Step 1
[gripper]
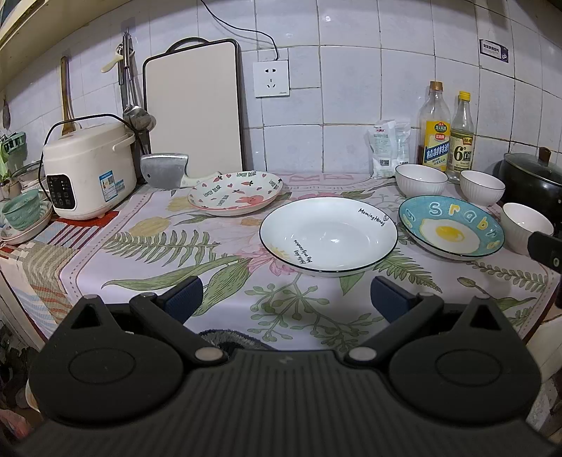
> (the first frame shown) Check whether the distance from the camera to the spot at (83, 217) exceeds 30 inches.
no
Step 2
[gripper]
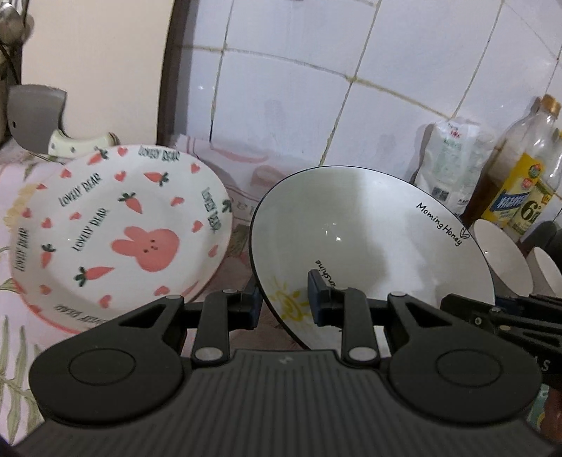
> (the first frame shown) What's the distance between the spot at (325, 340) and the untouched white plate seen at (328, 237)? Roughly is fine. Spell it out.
seven inches
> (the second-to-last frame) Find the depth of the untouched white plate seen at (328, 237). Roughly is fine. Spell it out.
sixteen inches
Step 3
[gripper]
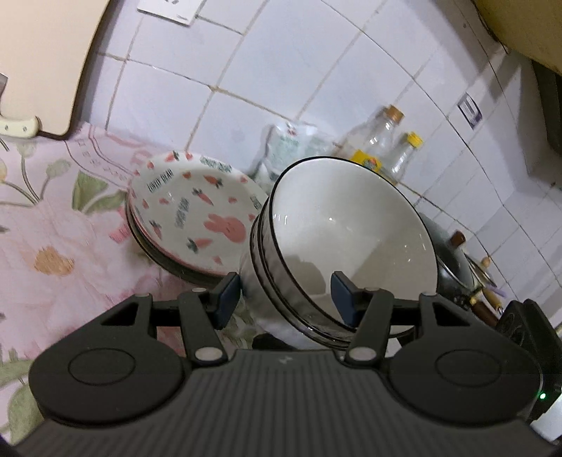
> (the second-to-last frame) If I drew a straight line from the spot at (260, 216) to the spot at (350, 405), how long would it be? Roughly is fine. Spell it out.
five inches
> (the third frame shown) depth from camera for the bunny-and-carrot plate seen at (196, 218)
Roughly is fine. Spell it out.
twelve inches
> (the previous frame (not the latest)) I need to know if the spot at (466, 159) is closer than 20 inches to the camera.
yes
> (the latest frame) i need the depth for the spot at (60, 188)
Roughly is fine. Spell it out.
nine inches
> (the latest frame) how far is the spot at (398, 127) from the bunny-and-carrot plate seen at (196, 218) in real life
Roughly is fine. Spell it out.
seventeen inches
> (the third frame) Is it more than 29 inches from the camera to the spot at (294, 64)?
no
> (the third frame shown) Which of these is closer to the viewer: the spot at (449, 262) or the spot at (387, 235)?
the spot at (387, 235)
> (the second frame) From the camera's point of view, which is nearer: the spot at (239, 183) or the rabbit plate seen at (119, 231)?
the rabbit plate seen at (119, 231)
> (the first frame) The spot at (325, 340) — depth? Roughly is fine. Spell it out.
eleven inches
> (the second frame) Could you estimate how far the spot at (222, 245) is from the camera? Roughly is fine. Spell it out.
seven inches
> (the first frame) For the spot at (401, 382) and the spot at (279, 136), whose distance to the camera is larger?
the spot at (279, 136)
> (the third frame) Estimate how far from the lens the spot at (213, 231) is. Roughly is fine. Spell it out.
twelve inches
